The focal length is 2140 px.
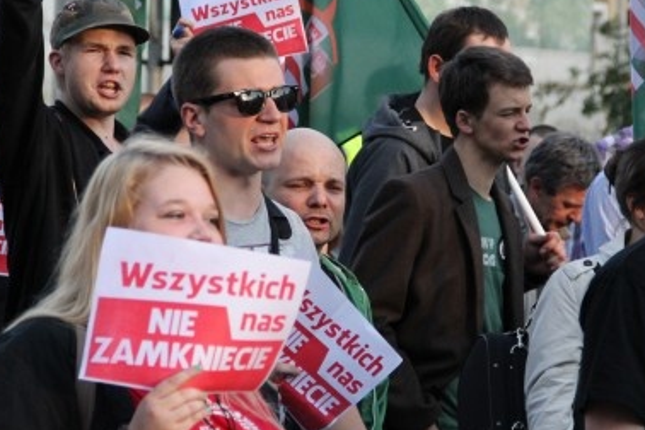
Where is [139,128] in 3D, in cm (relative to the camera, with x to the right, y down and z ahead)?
(-61, -29, 715)

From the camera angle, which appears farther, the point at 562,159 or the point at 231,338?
the point at 562,159

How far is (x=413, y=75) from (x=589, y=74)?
16.9m

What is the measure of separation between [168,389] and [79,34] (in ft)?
10.4

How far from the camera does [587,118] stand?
89.1ft

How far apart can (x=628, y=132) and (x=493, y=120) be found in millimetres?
4136

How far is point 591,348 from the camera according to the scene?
4731mm

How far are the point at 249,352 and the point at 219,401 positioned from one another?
0.30 m

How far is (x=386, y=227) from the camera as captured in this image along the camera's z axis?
22.7 ft

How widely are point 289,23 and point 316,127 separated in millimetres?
660

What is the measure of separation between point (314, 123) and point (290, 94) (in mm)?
3731

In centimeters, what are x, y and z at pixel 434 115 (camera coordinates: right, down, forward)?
(41, -37, 787)

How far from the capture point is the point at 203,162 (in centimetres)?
416

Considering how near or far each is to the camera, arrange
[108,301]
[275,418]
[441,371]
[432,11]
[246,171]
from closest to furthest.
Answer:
1. [108,301]
2. [275,418]
3. [246,171]
4. [441,371]
5. [432,11]

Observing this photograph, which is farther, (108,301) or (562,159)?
(562,159)

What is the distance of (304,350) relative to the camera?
542 cm

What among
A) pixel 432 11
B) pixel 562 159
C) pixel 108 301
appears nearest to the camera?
pixel 108 301

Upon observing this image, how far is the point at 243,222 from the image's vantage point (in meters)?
5.72

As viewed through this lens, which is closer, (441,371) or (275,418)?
(275,418)

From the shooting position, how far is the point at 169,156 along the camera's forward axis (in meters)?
4.12

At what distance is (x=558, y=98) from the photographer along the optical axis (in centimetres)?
2721

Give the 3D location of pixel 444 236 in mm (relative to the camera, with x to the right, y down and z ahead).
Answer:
(395, 69, 6937)

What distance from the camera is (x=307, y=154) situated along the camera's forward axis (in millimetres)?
6795
